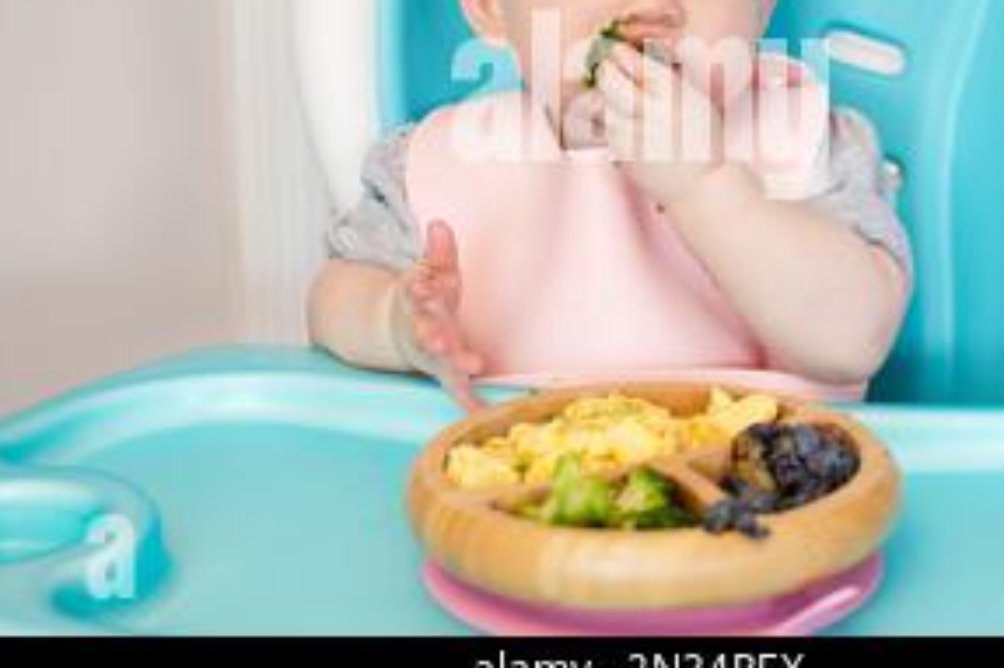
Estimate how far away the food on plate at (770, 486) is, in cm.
52.1
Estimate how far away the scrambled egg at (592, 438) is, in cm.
54.5
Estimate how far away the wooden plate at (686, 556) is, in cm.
46.6
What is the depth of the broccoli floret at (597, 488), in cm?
49.0
